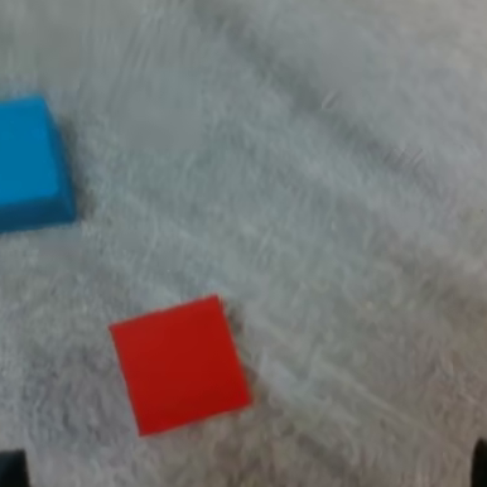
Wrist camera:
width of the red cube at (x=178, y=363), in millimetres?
~41 mm
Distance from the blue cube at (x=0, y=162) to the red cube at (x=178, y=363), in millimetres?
~94 mm
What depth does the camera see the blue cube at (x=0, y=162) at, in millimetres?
~260 mm
